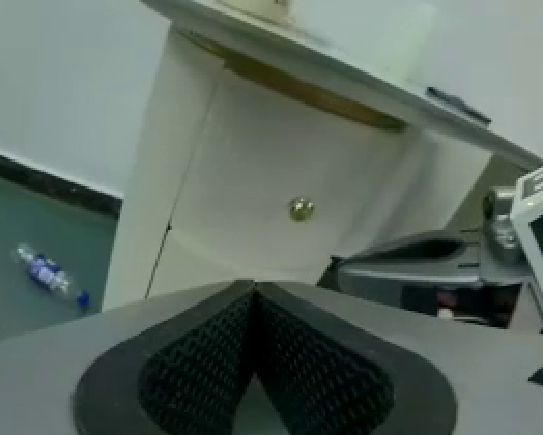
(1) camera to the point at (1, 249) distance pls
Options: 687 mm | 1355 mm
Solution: 687 mm
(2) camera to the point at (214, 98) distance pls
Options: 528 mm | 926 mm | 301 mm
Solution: 301 mm
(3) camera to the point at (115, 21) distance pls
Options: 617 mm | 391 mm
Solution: 617 mm
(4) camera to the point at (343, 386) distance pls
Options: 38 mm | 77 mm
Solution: 77 mm
